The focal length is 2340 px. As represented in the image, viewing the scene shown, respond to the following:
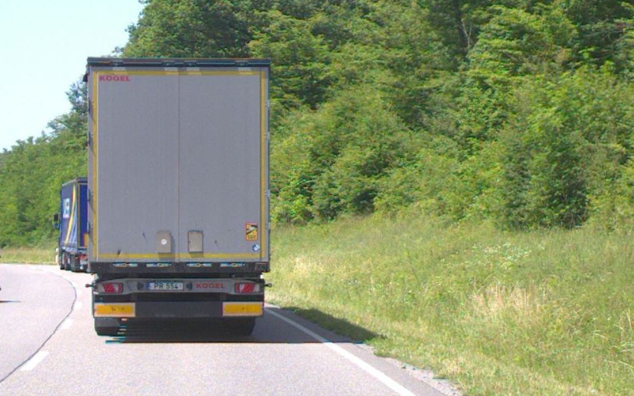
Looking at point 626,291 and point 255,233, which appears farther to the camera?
point 626,291

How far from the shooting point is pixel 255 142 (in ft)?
105

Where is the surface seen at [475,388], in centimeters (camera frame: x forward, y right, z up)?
(2342, 159, -189)

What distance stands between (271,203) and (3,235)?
24.3m

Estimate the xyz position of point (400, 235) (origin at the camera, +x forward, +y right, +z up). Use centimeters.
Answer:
(7928, 283, -128)

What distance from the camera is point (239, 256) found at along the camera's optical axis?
31.8 meters

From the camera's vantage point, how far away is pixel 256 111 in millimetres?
31885

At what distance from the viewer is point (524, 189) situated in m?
62.1

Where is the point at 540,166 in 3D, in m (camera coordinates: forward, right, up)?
(61.40, 5.83, 0.81)

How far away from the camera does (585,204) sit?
190ft

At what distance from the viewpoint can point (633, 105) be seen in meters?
55.8

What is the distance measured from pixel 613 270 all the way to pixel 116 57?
13.1 metres

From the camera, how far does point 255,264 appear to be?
31873 millimetres

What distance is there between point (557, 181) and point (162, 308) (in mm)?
27630

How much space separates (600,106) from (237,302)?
2657 cm

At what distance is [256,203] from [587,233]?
22.1m

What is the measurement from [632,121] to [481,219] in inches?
664

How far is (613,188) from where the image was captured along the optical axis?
54422mm

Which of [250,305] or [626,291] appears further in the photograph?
[626,291]

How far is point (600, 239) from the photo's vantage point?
164 feet
